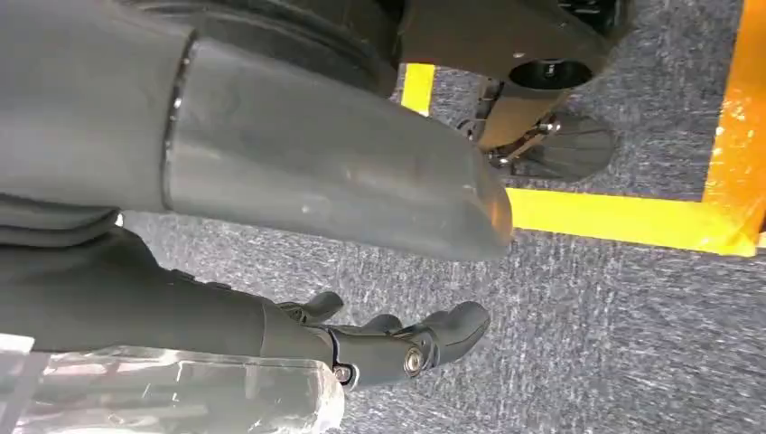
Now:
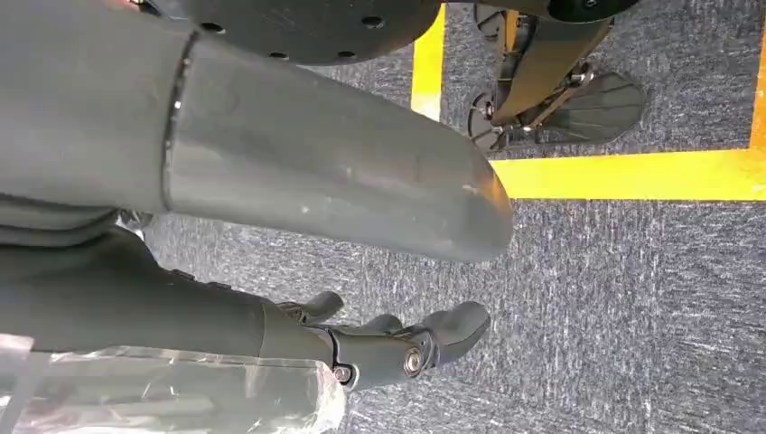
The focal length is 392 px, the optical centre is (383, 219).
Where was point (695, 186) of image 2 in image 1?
[652, 232]
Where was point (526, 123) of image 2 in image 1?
[504, 154]
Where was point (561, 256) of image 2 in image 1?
[525, 284]
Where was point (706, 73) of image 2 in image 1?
[671, 128]
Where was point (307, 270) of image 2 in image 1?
[283, 271]
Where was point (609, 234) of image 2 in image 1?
[570, 268]
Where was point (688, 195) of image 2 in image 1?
[645, 240]
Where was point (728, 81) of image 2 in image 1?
[689, 138]
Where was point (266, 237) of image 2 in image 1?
[245, 234]
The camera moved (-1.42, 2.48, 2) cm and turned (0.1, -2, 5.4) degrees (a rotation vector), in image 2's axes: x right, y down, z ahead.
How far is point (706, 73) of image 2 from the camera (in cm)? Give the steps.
Match in image 1: (671, 128)
Lens distortion: small
With the camera's turn undone = (671, 128) rotated by (-0.1, 2, -5.4) degrees = (682, 98)
Disparity in y = 98 − 73 = 25 px
Pixels from centre = 98 − 219 = -121 px
Depth = (focal length × move down − pixels from centre × move ahead) ÷ disparity = (392 × 2.48 − (-121) × 2) ÷ 25 = (972.16 − (-242)) ÷ 25 = 1214.16 ÷ 25 = 48.6 cm
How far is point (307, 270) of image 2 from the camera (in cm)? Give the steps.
Match in image 1: (283, 271)
Lens distortion: small
With the camera's turn undone = (283, 271) rotated by (-0.1, 2, -5.4) degrees = (303, 280)
Disparity in y = 280 − 270 = 10 px
Pixels from centre = 280 − 219 = 61 px
Depth = (focal length × move down − pixels from centre × move ahead) ÷ disparity = (392 × 2.48 − 61 × 2) ÷ 10 = (972.16 − 122) ÷ 10 = 850.16 ÷ 10 = 85.0 cm
